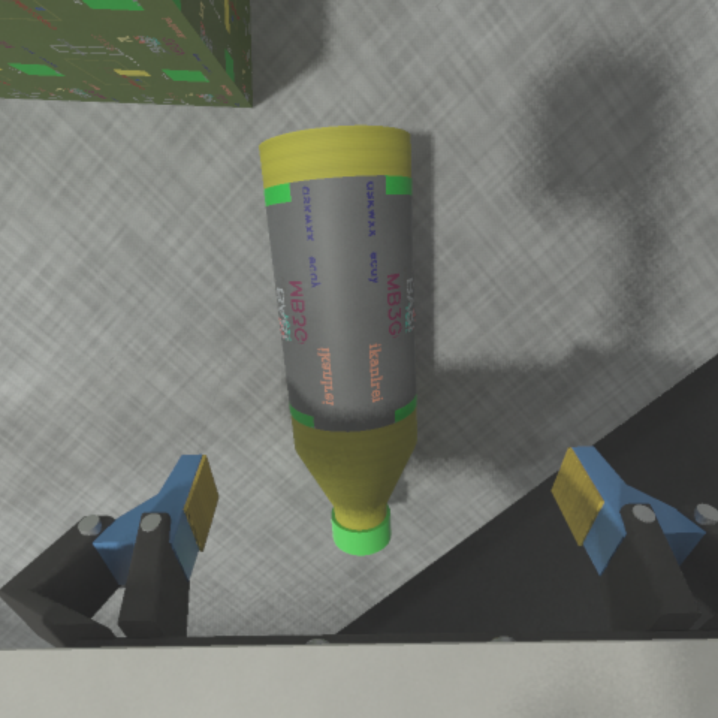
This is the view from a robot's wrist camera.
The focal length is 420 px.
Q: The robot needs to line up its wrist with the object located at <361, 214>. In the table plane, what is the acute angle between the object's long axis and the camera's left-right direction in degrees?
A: 87
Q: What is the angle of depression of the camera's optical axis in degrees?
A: 73
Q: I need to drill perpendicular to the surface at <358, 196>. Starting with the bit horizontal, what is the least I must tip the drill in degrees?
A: 77
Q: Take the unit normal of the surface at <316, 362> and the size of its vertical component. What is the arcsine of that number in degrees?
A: 64
